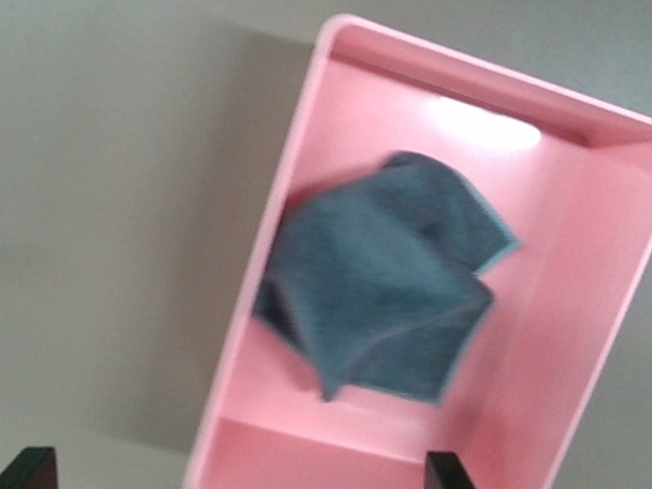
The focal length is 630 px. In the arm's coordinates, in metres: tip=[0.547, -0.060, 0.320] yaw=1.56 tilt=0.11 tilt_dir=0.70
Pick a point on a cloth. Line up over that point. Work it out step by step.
Cloth: pixel (373, 289)
Where the gripper would land: (240, 233)
Error right in the image: about 0.094 m
Error up in the image: about -0.037 m
Image right, in the arm's axes = (cos(yaw), sin(yaw)) = (cos(1.56), sin(1.56)) = (0.011, 1.000)
Image up, in the arm's axes = (-sin(yaw), cos(yaw)) = (-1.000, 0.011)
Move = error right * image right + error up * image up = 0.094 * (0.011, 1.000) + (-0.037) * (-1.000, 0.011) = (0.038, 0.094) m
New position = tip + move = (0.547, -0.060) + (0.038, 0.094) = (0.585, 0.034) m
Length of the move = sqrt(0.038^2 + 0.094^2) = 0.101 m
Lined up to begin with (within 0.02 m)? 0.101 >= 0.02, so no
